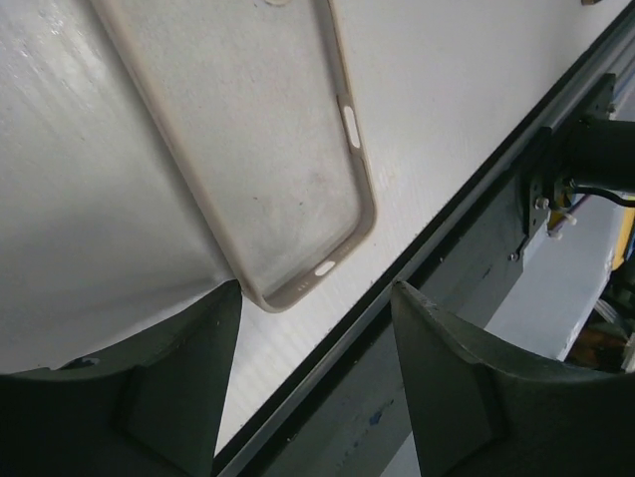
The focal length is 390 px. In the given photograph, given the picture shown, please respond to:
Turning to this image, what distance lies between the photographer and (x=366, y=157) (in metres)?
0.19

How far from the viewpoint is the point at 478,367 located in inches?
2.74

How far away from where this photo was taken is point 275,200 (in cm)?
15.8

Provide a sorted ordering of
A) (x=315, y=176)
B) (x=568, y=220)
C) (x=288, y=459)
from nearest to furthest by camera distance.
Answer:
(x=315, y=176) < (x=288, y=459) < (x=568, y=220)

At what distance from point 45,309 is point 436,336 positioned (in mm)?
108

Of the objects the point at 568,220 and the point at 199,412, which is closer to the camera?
the point at 199,412

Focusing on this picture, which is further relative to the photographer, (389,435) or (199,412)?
(389,435)

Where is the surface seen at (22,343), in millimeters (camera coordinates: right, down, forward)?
(-84, 30, 110)

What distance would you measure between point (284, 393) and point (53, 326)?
0.12 metres

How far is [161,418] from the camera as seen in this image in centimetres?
7.6

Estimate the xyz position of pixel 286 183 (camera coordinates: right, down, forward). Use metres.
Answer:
(-0.012, -0.022, 0.159)

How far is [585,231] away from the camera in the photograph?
54.6cm

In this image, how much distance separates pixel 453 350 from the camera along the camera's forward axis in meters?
0.08

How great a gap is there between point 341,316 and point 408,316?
95 millimetres

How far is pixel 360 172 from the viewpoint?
0.611ft

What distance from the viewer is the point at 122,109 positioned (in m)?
0.11

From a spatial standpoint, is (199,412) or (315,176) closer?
(199,412)

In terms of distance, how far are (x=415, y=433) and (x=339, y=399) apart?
0.13m

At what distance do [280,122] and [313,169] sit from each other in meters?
0.03

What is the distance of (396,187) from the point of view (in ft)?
0.70

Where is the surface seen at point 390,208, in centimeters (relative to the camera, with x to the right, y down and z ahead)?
(4.0, -1.7, 21.5)

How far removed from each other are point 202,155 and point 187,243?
0.102ft

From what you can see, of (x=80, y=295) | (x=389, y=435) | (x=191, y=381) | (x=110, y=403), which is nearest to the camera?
(x=110, y=403)
